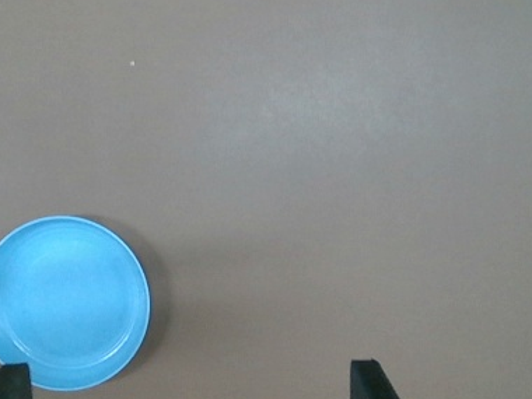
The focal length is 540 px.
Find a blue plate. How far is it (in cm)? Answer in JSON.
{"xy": [63, 290], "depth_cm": 62.6}
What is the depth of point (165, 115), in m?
0.62
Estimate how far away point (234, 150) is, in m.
0.62
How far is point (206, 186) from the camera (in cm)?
62.2
